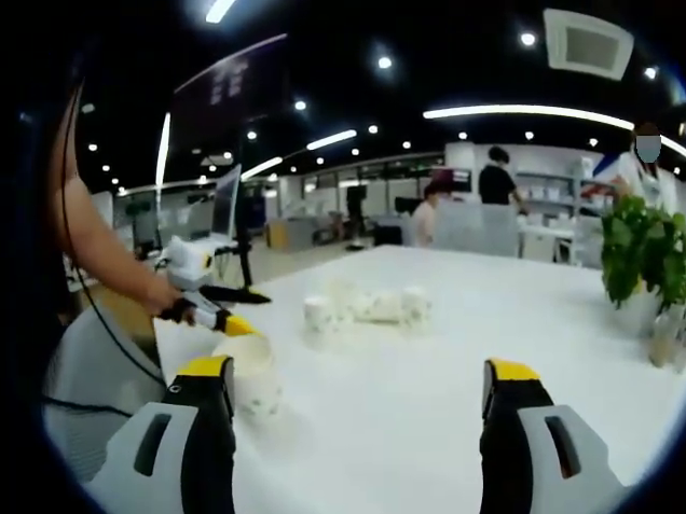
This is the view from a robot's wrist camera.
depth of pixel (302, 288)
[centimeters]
69 centimeters.
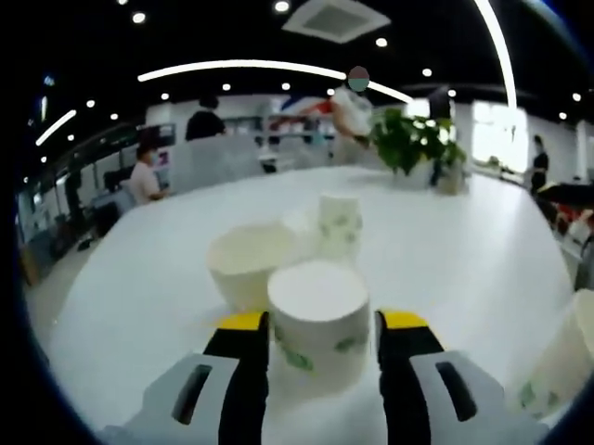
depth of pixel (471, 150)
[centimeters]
351 centimeters.
